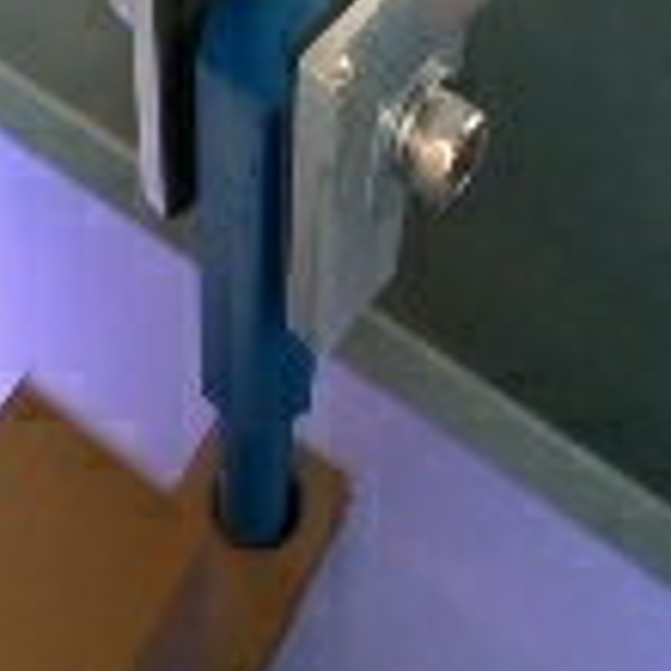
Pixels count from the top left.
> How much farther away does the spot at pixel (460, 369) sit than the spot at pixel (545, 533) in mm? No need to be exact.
88 mm
